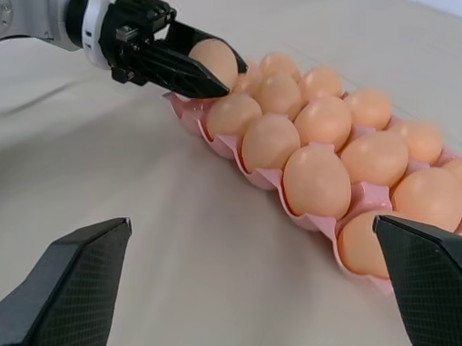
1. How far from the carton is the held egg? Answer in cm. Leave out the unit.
9.6
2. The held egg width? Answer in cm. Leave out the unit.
3.7
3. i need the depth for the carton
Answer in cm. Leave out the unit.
24.1
